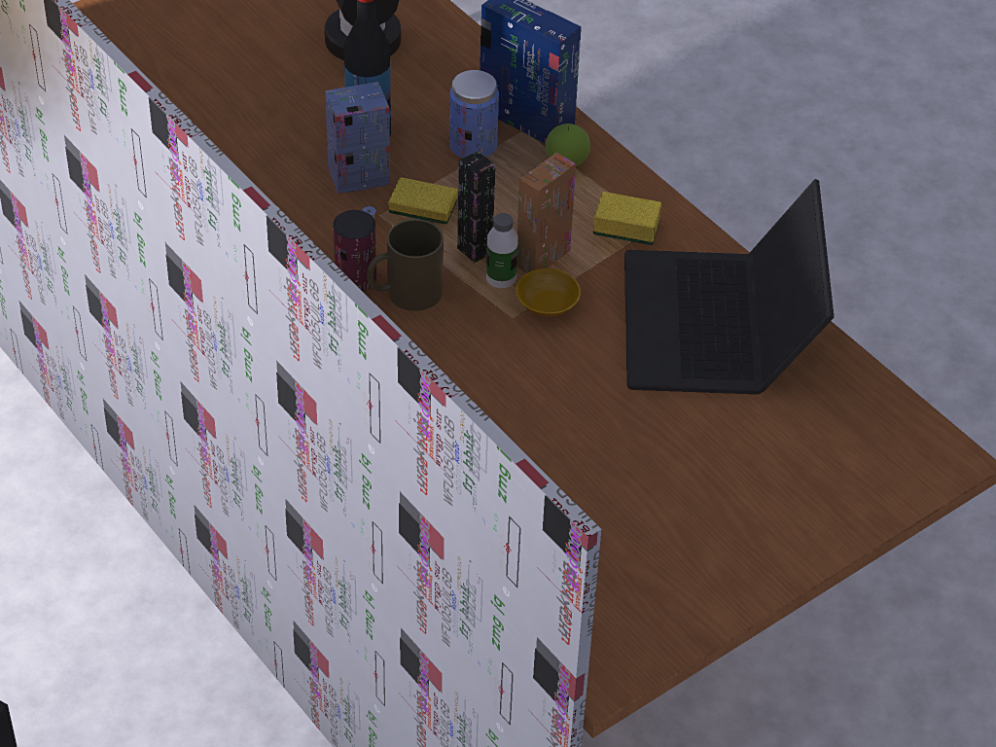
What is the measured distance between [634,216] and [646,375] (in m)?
0.329

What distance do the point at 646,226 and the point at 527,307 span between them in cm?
26.4

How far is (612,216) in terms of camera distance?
3639 mm

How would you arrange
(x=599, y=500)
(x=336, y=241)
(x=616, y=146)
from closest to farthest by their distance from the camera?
1. (x=599, y=500)
2. (x=336, y=241)
3. (x=616, y=146)

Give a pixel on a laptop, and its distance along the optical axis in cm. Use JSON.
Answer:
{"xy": [729, 308], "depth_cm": 354.0}

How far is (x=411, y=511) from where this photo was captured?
120.66 inches

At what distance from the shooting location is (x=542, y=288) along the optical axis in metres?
3.570

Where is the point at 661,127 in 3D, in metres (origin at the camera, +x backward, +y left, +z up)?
(-4.928, -0.359, 0.537)

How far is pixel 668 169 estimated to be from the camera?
4833mm

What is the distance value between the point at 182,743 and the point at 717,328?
1149 millimetres

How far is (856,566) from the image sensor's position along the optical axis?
3221 mm

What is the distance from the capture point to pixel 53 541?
4083mm

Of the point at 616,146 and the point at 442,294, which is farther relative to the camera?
the point at 616,146

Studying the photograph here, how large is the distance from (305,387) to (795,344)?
29.19 inches

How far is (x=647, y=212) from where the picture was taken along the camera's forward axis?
364.8cm

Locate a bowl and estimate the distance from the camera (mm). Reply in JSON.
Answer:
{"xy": [548, 292], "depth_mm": 3567}

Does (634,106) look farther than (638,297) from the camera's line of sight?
Yes

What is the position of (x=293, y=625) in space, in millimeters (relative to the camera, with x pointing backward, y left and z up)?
(-3688, 335, -413)

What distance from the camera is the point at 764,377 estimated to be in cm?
342.1
